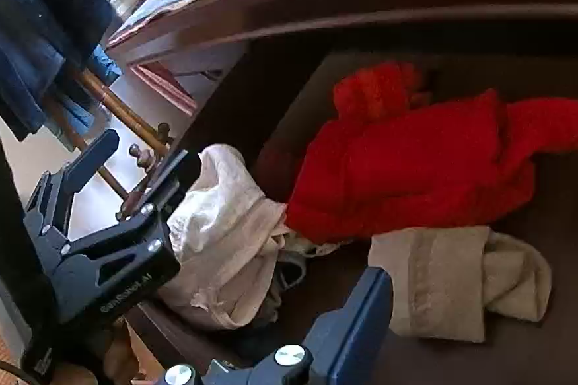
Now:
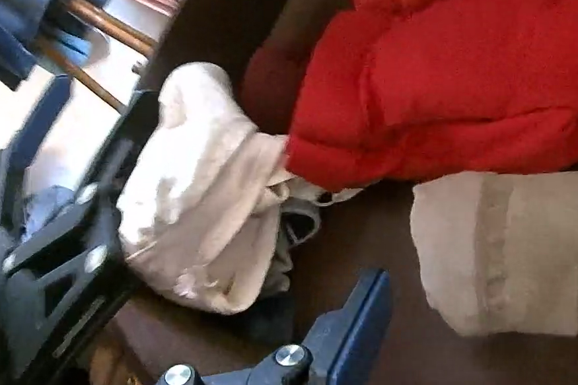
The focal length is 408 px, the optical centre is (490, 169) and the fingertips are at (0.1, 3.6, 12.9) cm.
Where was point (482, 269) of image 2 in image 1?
[412, 285]
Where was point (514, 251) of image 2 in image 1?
[435, 274]
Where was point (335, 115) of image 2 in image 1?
[321, 189]
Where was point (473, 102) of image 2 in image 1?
[413, 180]
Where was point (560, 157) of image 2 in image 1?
[471, 217]
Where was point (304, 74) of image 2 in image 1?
[302, 161]
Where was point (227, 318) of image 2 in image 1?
[228, 334]
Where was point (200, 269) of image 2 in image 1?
[212, 290]
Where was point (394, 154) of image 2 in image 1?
[361, 218]
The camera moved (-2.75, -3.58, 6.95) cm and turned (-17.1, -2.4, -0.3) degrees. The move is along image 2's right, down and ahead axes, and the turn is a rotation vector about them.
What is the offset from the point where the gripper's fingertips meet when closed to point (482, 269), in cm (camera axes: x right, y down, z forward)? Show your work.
In image 1: (412, 285)
Lens distortion: small
With the camera's turn undone = (412, 285) rotated by (17.1, 2.4, 0.3) degrees = (432, 160)
Parallax in y = 160 - 269 = -109 px
Pixels from centre = 160 - 169 = -9 px
Depth = (focal length · move down - pixels from centre · move ahead) / parallax = (408 · (-3.58) - (-9) · 6.95) / (-109) = (-1460.64 - (-62.55)) / (-109) = -1398.09 / (-109) = 12.8 cm
Right of the camera = (x - centre x) · depth / focal length = (482 - 490) · 12.8 / 408 = -0.3 cm
Down from the camera = (y - centre y) · depth / focal length = (269 - 169) · 12.8 / 408 = 3.1 cm
From the fingertips = (right, down, depth) - fingertips = (-0.3, 3.1, 12.8) - (0.1, 3.6, 12.9) = (-0.4, -0.5, -0.1) cm
Between the fingers? yes
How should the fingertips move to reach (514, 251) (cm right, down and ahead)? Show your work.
In image 1: (435, 274)
Lens distortion: small
With the camera's turn undone = (435, 274) rotated by (17.1, 2.4, 0.3) degrees = (454, 150)
Parallax in y = 150 - 251 = -101 px
Pixels from centre = 150 - 169 = -19 px
Depth = (focal length · move down - pixels from centre · move ahead) / parallax = (408 · (-3.58) - (-19) · 6.95) / (-101) = (-1460.64 - (-132.05)) / (-101) = -1328.59 / (-101) = 13.2 cm
Right of the camera = (x - centre x) · depth / focal length = (514 - 490) · 13.2 / 408 = 0.8 cm
Down from the camera = (y - centre y) · depth / focal length = (251 - 169) · 13.2 / 408 = 2.7 cm
From the fingertips = (right, down, depth) - fingertips = (0.8, 2.7, 13.2) - (0.1, 3.6, 12.9) = (0.7, -0.9, 0.3) cm
Between the fingers? maybe
